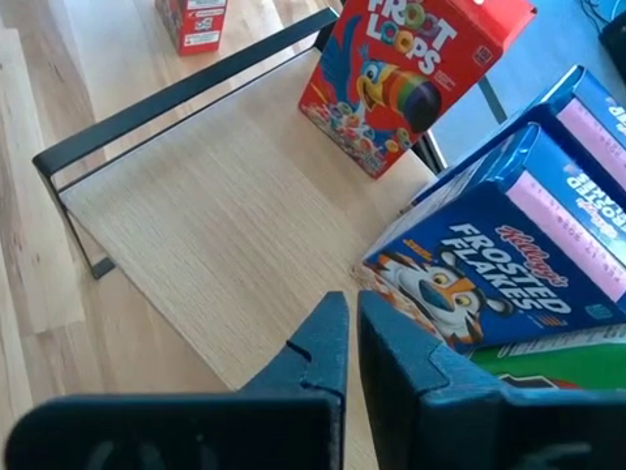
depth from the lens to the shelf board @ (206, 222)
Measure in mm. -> 233
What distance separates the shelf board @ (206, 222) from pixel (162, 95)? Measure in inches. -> 2.7
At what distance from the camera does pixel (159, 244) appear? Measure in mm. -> 220
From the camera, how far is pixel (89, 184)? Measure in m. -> 0.218
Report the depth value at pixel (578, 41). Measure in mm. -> 2447
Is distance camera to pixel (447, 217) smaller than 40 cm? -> yes
